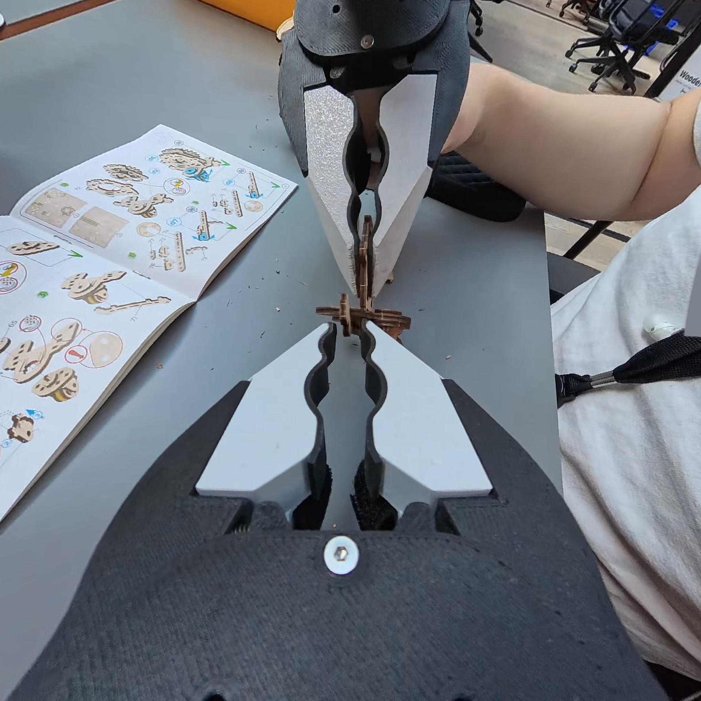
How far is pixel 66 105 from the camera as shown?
0.263 meters

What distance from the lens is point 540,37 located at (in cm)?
322.1

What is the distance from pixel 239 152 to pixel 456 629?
0.353 metres

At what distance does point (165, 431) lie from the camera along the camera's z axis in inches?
6.30

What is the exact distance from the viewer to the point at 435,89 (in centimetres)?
13.4

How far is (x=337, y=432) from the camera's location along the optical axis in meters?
0.178

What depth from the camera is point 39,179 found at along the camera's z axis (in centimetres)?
22.0

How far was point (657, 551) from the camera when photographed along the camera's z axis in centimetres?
16.9

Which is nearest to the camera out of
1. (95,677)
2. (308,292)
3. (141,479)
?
(95,677)

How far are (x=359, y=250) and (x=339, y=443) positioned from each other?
110 millimetres

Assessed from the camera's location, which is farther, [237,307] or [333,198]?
[237,307]

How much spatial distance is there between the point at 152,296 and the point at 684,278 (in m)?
0.338

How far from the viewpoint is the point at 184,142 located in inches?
10.66

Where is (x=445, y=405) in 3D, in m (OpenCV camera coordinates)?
(0.028, 0.016, 0.086)

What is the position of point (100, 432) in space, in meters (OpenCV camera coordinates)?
(-0.131, 0.043, 0.154)

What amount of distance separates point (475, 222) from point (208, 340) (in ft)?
0.908

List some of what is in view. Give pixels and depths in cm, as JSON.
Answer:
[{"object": "short upright wooden peg", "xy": [344, 314], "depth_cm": 14.3}, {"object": "open instruction booklet", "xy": [114, 246], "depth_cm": 20.2}, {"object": "assembly", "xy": [387, 318], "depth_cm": 15.2}]

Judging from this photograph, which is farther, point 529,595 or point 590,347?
point 590,347
